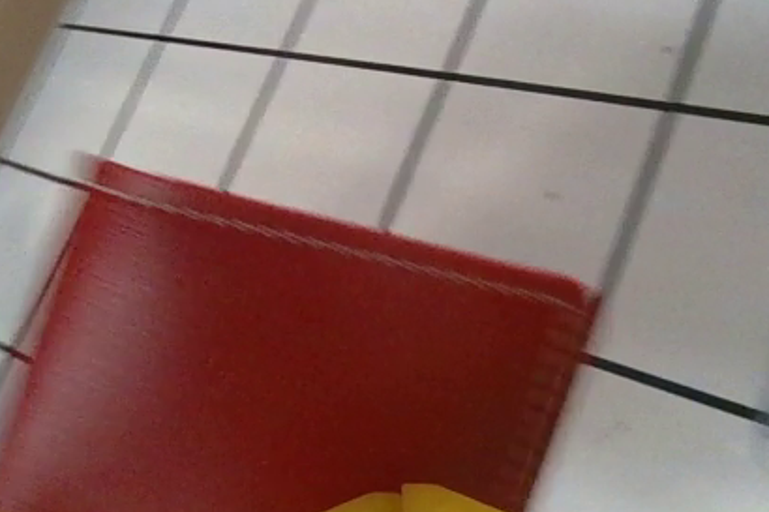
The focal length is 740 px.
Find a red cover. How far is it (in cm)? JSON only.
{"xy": [254, 364], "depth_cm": 9.1}
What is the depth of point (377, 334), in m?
0.092
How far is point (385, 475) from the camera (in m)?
0.095
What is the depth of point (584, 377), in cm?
25.8
